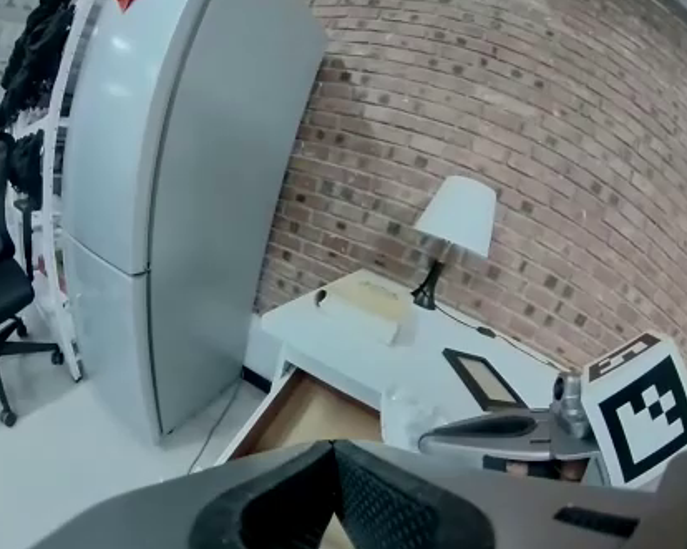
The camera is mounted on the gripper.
(1) At which pixel can you see the drawer, and how far away, in meters? Not visible? Then just say NOT_FOUND.
Solution: 302,412, 0.48 meters
